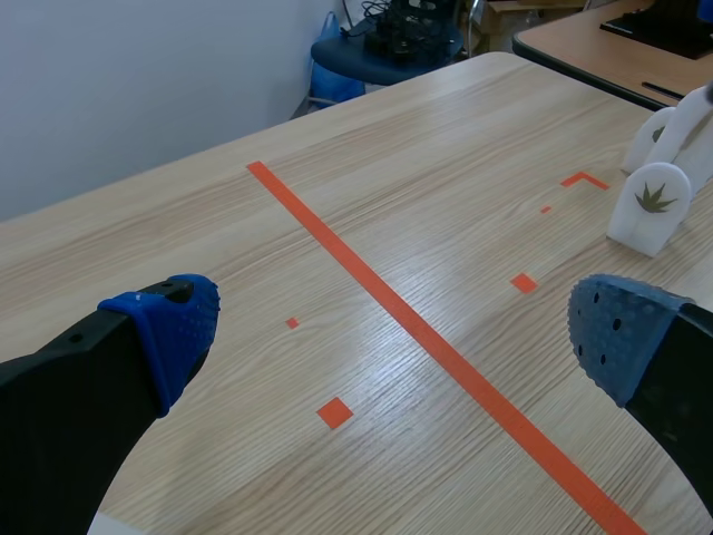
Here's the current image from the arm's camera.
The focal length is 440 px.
> Determine whether the point at 504,18 is positioned at a distance of less than 100 centimeters from the camera.
a. No b. Yes
a
> Determine whether the green leaf at 652,205 is positioned at a distance of less than 70 centimeters from the camera.
a. Yes b. No
a
> Determine whether the point at 144,145 is positioned at a distance of less than 53 centimeters from the camera.
a. No b. Yes
a
> Determine whether the point at 393,204 is positioned at a distance of less than 100 centimeters from the camera.
a. Yes b. No
a
> Determine whether the point at 206,192 is positioned at a distance of less than 60 centimeters from the camera.
a. Yes b. No
a
> Determine whether the point at 118,371 is positioned at a distance of less than 20 centimeters from the camera.
a. Yes b. No
a
> Which is further off, the point at 183,221 or the point at 70,304?
a. the point at 183,221 b. the point at 70,304
a
